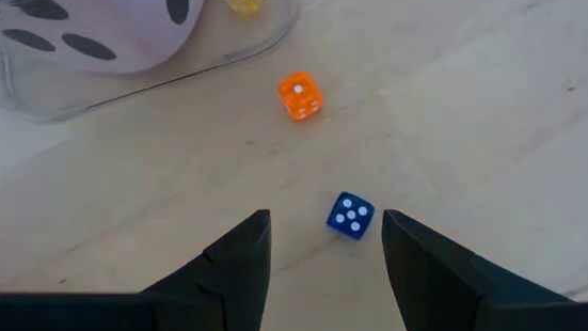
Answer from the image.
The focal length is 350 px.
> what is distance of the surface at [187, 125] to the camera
roughly 14.9 centimetres
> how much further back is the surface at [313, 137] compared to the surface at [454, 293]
roughly 7.7 centimetres
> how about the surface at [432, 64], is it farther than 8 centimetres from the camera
yep
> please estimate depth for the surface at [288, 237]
roughly 13.7 centimetres
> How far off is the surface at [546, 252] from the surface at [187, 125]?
roughly 15.2 centimetres
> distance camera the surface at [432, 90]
roughly 14.4 centimetres
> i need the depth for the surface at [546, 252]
roughly 13.0 centimetres
